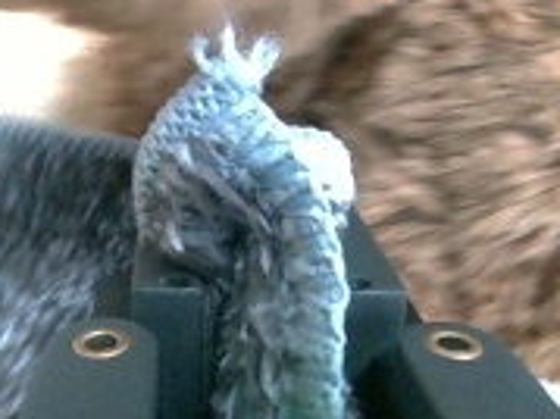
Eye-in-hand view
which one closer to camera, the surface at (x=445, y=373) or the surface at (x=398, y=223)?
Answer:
The surface at (x=445, y=373)
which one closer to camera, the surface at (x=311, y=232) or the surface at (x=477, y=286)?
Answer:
The surface at (x=311, y=232)
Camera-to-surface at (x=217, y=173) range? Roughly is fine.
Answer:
9 cm
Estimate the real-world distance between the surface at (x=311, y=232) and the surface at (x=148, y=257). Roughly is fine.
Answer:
2 cm
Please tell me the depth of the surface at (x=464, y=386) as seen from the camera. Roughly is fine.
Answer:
7 cm
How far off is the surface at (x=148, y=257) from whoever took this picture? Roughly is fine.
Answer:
9 cm
